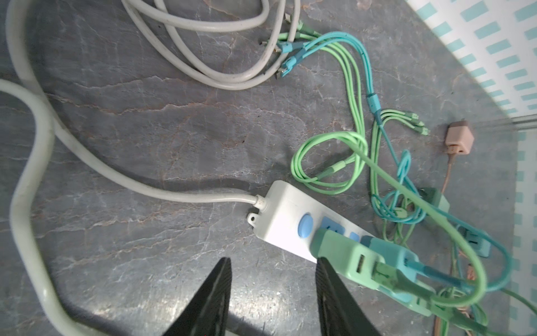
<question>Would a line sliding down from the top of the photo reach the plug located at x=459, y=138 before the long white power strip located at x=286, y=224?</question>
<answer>Yes.</answer>
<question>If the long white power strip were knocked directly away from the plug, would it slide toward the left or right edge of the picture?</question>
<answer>Left.</answer>
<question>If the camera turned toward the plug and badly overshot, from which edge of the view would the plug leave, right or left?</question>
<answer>Left.</answer>
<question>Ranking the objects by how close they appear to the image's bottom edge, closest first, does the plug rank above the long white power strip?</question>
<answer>No.</answer>
